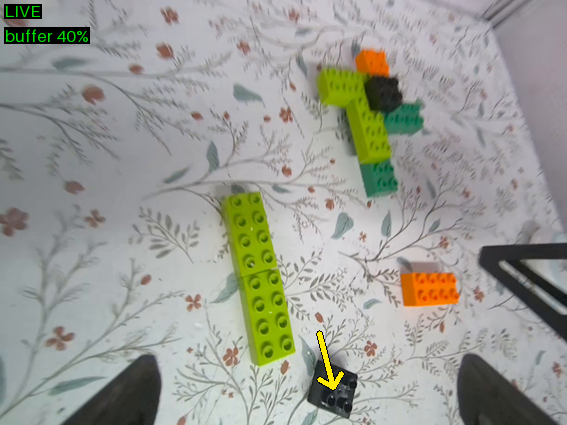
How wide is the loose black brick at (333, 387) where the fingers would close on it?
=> 0.039 meters
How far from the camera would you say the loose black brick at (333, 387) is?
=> 0.261 meters
